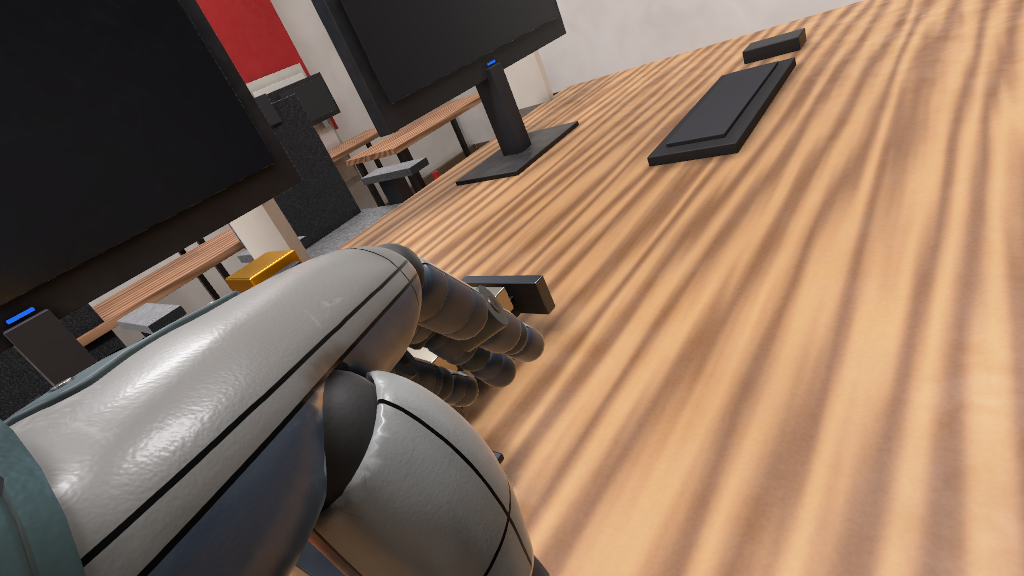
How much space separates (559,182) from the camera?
40.97 inches

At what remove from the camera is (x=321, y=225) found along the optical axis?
7.164ft

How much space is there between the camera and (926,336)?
1.307 ft

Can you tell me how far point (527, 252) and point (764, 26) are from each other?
3056 millimetres

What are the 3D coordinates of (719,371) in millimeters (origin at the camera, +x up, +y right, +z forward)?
(-70, 175, 449)

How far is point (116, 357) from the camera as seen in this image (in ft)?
0.230

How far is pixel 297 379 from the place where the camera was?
7.4cm

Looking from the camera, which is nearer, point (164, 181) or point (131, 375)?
point (131, 375)

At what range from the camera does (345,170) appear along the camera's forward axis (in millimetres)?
3828

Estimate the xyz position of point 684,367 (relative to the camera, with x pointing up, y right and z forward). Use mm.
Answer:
(-70, 152, 469)

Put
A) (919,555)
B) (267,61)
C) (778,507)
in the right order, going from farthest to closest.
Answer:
(267,61), (778,507), (919,555)

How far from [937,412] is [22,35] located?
1.008 metres

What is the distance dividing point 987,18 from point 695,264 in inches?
31.84

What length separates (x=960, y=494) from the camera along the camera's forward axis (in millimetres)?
298

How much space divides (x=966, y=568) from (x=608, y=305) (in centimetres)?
37.3

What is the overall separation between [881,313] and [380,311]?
0.468 meters

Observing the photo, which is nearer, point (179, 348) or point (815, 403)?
point (179, 348)

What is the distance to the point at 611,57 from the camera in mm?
3676

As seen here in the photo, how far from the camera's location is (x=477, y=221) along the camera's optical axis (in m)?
1.029

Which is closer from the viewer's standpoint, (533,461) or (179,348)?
(179,348)

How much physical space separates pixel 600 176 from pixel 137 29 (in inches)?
29.23

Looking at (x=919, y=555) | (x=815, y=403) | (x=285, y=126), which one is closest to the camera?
(x=919, y=555)

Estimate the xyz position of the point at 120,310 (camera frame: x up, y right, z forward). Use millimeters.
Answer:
(-76, -1323, 1796)
